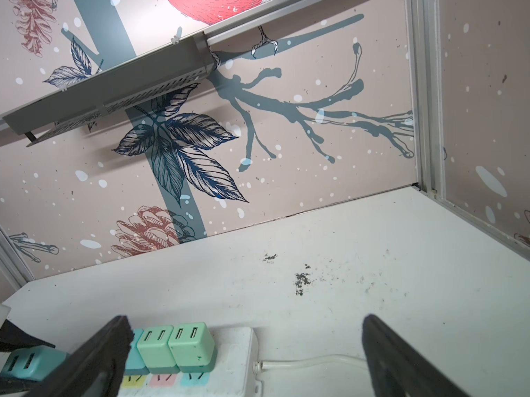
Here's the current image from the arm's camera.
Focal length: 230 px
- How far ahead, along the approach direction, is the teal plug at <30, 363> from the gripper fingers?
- 3.2 inches
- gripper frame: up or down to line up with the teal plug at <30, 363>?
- down
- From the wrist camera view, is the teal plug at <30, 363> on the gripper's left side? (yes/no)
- yes
